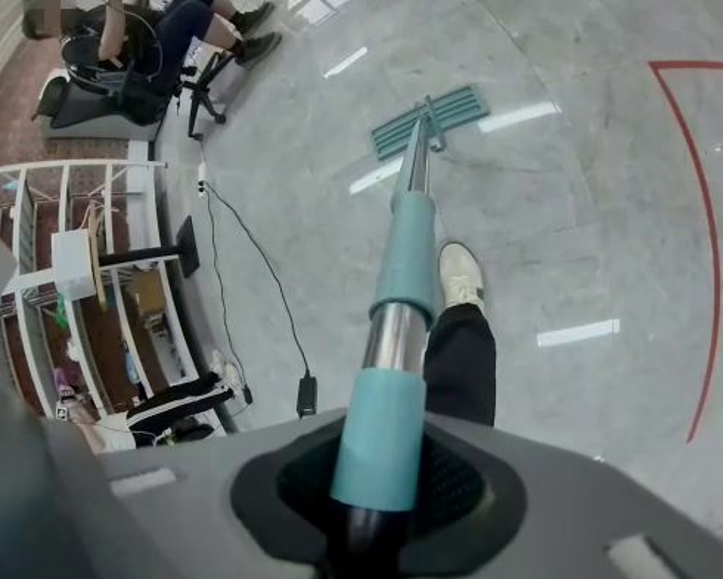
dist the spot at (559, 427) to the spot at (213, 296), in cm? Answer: 178.9 cm.
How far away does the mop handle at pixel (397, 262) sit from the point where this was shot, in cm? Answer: 10.0 cm.
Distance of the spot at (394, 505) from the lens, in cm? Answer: 6.1 cm.
